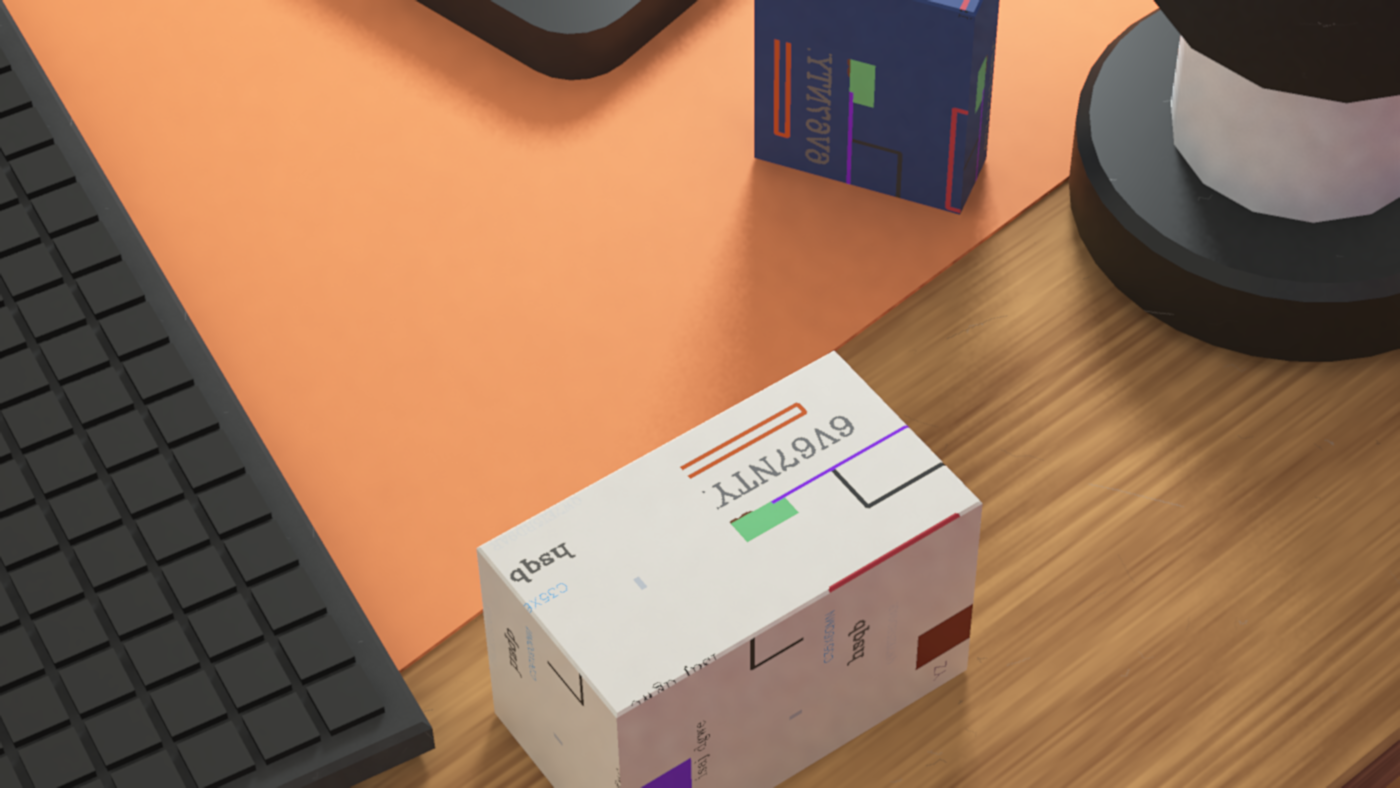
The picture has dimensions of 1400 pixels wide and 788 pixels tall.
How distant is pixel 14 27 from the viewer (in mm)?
1018

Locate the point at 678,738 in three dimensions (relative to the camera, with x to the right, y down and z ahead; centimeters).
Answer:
(-0.5, 8.8, 79.4)

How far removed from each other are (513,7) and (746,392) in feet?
0.54

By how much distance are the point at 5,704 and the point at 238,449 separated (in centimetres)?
10.6

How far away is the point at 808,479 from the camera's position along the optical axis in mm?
814

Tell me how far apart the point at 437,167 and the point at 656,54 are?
8.6 cm

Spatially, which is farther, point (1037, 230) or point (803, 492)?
point (1037, 230)

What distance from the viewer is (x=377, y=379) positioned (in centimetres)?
93.7

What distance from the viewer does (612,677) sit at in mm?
775

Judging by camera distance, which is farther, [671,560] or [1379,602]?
[1379,602]

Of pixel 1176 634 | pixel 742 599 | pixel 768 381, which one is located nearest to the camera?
pixel 742 599

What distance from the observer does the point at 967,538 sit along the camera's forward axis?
32.17 inches

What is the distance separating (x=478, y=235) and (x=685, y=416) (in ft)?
0.32

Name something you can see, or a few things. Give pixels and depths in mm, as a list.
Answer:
- box (734,595): 791 mm

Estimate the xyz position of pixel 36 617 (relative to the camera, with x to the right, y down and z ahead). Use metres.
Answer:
(-0.185, 0.062, 0.864)

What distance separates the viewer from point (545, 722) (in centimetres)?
82.2

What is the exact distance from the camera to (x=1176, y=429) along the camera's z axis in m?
0.92

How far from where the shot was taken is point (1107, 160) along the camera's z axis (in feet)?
3.10
